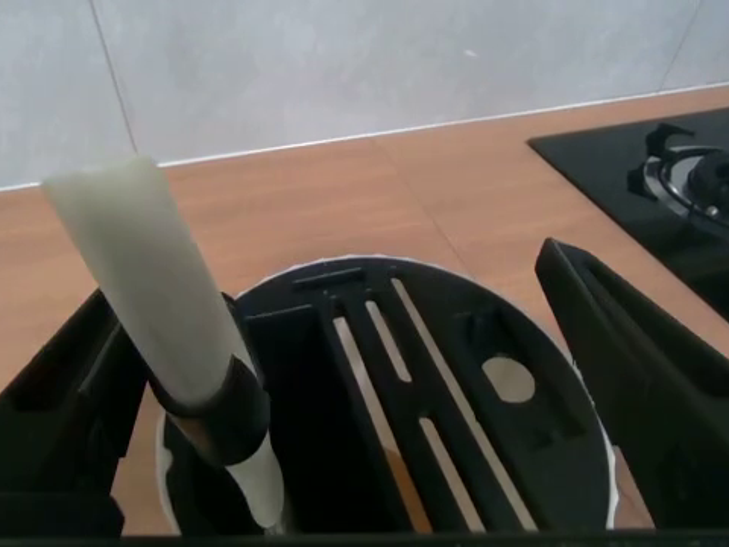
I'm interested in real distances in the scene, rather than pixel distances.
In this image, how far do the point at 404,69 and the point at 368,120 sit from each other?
80mm

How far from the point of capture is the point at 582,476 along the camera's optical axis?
15.2 cm

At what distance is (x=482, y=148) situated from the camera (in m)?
0.639

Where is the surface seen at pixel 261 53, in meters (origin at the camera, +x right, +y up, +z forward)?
(-0.120, 0.257, 0.573)

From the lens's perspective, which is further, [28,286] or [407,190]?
[407,190]

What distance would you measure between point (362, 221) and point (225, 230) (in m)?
0.146

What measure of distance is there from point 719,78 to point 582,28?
0.273m

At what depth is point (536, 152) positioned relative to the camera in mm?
614

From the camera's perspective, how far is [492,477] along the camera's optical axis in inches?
6.00

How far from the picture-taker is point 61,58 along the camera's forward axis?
0.499 metres

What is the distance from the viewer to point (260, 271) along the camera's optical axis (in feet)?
1.561

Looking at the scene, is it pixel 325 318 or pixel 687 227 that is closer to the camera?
pixel 325 318

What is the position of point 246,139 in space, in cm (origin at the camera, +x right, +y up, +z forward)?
(-15.4, 17.6, 63.9)

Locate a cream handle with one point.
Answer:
[148, 274]

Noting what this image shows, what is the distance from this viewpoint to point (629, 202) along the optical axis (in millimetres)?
536

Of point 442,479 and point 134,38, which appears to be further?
point 134,38

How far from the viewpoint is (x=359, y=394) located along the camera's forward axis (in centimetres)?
16.5

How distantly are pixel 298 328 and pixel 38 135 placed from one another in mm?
534
